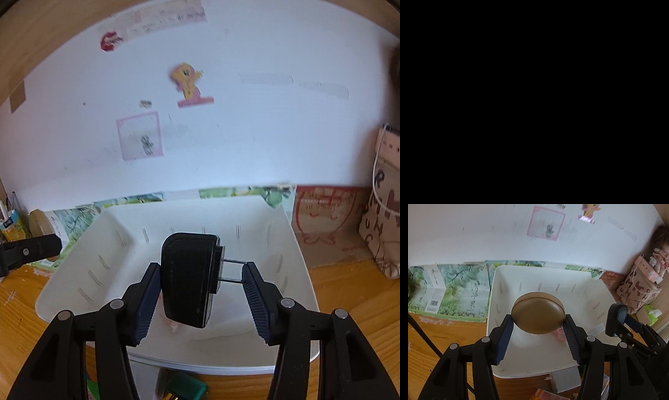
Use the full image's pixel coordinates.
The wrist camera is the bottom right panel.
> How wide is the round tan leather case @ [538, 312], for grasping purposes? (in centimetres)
5.1 centimetres
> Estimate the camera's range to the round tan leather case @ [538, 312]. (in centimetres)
10.2 centimetres
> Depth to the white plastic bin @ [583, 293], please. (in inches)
15.3 inches
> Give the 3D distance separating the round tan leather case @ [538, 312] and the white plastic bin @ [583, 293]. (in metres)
0.332 metres
